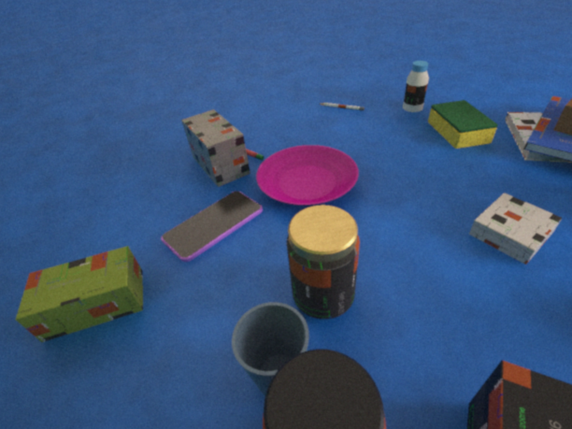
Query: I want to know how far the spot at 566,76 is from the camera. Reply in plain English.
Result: 80.6 cm from the camera.
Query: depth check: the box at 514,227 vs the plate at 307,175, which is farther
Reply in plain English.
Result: My answer is the plate.
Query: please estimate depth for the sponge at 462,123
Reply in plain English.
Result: Approximately 60.4 cm.
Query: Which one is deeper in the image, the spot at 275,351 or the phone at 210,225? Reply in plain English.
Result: The phone at 210,225 lies farther out.
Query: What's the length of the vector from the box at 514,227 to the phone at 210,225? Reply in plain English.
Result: Around 40.9 cm.
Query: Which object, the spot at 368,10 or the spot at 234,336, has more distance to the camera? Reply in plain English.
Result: The spot at 368,10, by depth.
